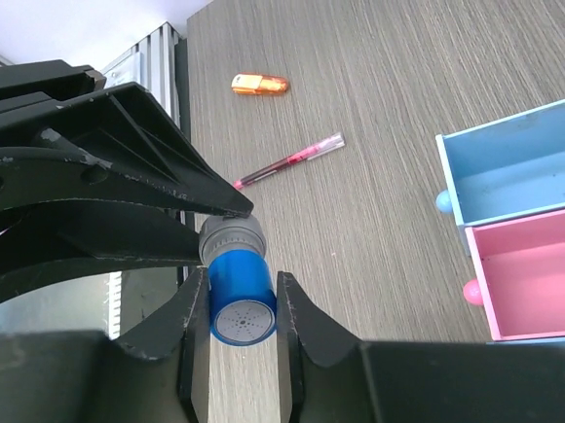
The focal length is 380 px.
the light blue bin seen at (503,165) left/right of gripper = right
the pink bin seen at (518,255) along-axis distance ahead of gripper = 9.4 cm
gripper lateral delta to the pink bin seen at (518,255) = 20.8 cm to the right
